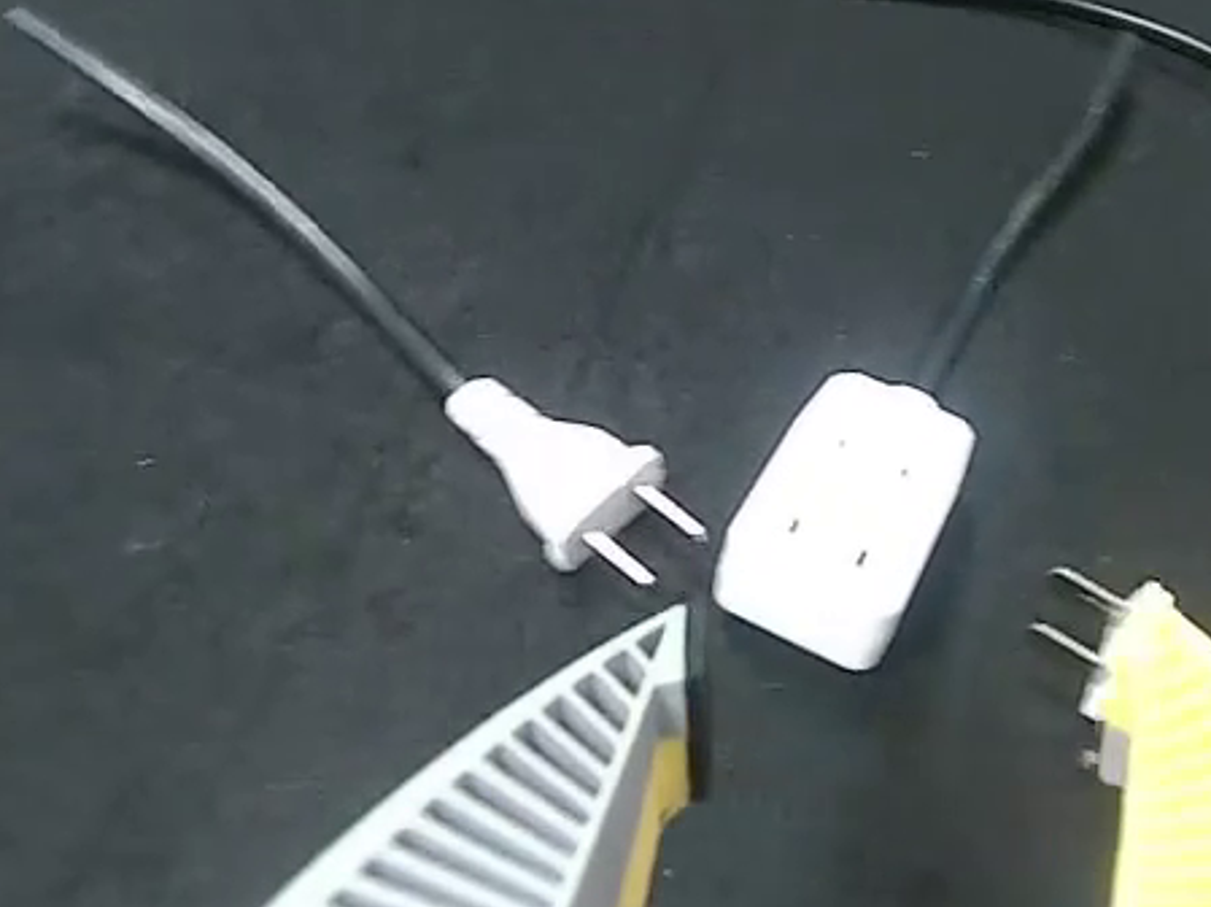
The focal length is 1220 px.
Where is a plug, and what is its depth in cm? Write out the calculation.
Pixel: (581, 481)
Opposite edges: (518, 510), (620, 440)
Apparent span = sqrt((620 - 518)^2 + (510 - 440)^2) = 124 px
Actual span ≈ 2.1 cm
Depth = focal length * actual span / apparent span = 1220 * 2.1 / 124 = 20.7 cm
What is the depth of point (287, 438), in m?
0.219
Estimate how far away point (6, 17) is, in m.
0.268
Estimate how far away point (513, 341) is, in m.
0.238
